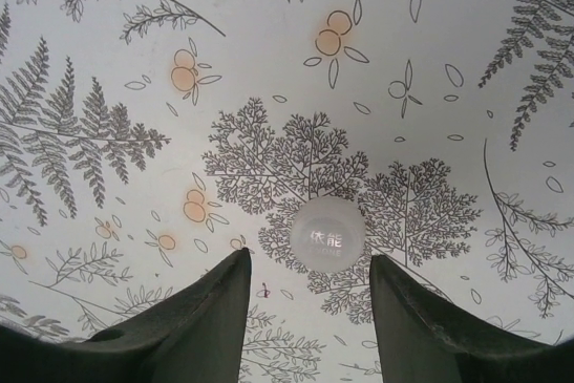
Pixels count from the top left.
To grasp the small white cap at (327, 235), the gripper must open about 3.1 cm.
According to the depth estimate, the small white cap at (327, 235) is 17.1 cm from the camera.
